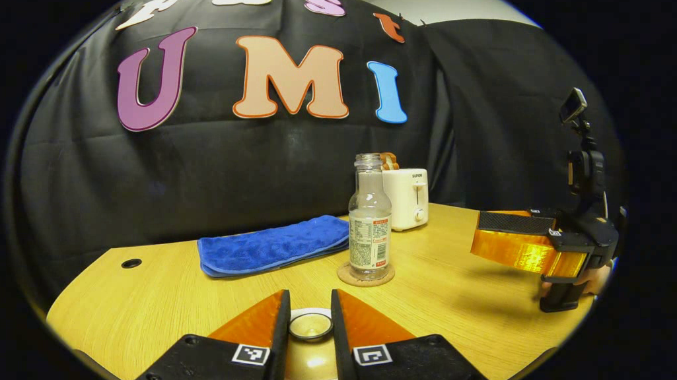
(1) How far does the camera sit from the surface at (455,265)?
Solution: 0.294 m
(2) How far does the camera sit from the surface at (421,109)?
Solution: 0.744 m
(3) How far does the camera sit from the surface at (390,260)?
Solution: 0.342 m
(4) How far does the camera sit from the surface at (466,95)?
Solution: 0.766 m
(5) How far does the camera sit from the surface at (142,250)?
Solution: 0.350 m
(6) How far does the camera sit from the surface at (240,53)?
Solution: 0.433 m
